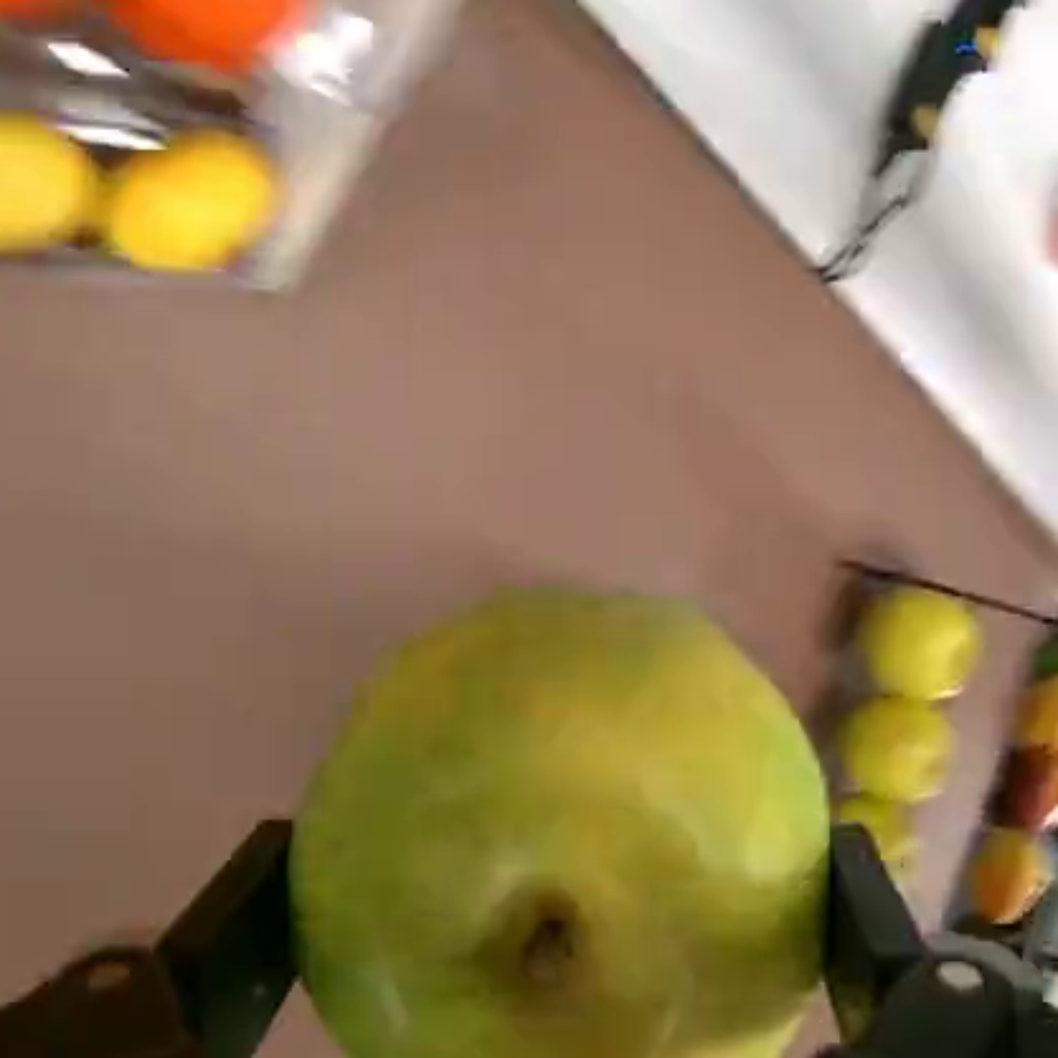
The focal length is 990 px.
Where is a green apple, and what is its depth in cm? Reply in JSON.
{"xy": [556, 863], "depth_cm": 11.6}
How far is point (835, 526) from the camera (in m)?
0.965
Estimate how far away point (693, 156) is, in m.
0.721
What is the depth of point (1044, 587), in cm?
136.7
